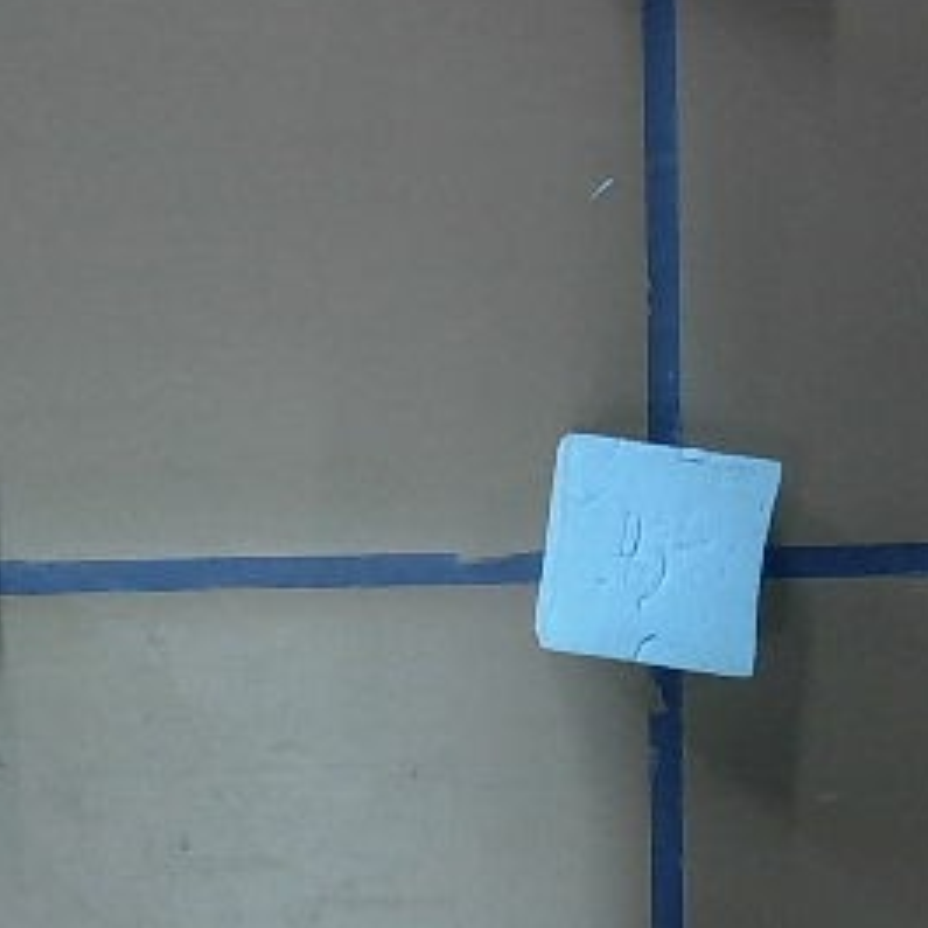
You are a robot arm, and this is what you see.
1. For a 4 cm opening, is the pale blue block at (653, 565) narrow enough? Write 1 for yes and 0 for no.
0
